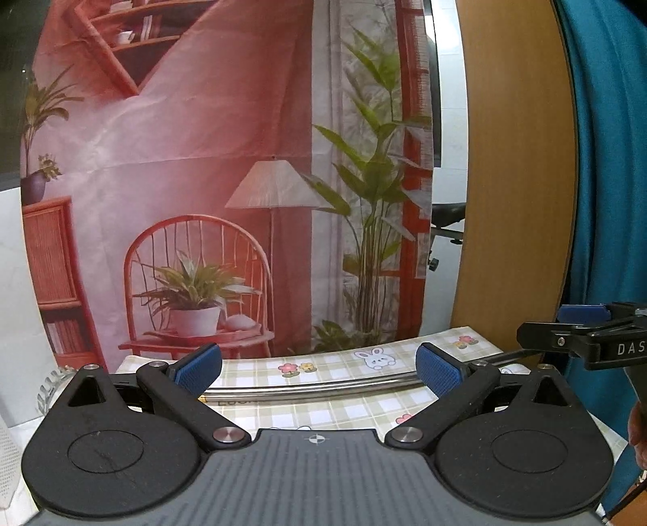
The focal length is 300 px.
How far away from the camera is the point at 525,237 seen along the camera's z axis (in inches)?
25.02

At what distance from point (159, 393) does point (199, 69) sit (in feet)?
2.57

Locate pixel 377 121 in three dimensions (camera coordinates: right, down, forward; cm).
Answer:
(16.7, -42.1, 75.3)

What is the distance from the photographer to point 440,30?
106.3cm

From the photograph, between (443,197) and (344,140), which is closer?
(344,140)

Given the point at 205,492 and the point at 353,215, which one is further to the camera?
the point at 353,215

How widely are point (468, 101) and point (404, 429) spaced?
852mm

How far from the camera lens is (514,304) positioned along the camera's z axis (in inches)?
27.03

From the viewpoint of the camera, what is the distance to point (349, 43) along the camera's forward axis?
662 mm

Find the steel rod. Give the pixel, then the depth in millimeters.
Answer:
[324, 389], 526 millimeters

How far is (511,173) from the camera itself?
0.62 meters

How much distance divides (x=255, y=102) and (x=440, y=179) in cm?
96.7

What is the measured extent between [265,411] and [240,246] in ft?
1.38

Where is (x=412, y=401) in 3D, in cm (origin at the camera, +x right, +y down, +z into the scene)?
(17.7, 23.8, 51.1)

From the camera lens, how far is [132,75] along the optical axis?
0.53 m

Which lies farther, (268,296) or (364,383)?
(268,296)

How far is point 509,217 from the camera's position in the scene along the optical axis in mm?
654

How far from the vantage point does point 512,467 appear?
4.2cm
